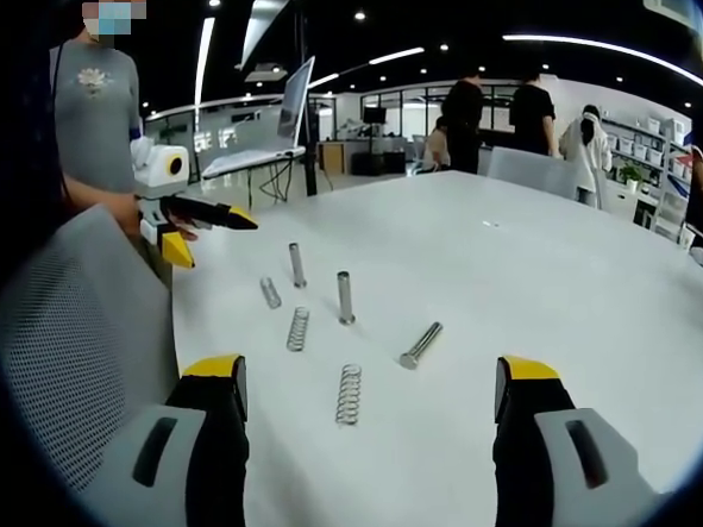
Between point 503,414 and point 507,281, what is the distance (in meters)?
0.287

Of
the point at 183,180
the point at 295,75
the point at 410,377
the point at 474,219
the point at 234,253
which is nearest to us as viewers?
the point at 410,377

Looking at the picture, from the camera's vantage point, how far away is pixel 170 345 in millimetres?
243

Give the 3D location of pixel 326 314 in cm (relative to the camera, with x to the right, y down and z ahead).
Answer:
(-2.8, 5.7, 27.6)

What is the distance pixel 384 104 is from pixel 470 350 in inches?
237.94

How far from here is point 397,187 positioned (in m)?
0.822

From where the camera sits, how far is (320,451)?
140mm

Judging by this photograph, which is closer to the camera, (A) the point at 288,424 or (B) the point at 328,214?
(A) the point at 288,424

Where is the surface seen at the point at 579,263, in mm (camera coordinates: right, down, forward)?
(418, 7, 321)

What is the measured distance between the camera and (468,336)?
0.229 m

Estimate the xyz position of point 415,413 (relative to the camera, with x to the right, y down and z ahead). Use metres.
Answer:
(0.047, 0.115, 0.163)

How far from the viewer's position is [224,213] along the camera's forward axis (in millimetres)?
312

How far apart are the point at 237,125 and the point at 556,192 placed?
17.854 ft

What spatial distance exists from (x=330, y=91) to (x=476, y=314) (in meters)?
6.211

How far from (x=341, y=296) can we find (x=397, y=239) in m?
0.232

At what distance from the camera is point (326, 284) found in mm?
328

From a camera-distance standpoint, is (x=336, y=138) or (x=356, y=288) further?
(x=336, y=138)

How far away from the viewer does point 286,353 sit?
22.6 centimetres

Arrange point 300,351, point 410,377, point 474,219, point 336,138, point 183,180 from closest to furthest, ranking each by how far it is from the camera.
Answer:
1. point 410,377
2. point 300,351
3. point 183,180
4. point 474,219
5. point 336,138

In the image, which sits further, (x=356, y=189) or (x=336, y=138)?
(x=336, y=138)

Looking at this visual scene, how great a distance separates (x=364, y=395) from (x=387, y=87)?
20.309 ft

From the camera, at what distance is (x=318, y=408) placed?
173 mm

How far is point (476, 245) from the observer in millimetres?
405
